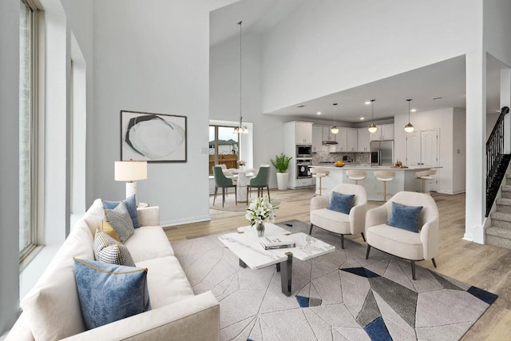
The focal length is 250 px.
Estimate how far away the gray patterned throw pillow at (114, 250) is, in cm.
146.8
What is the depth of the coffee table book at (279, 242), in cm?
242.0
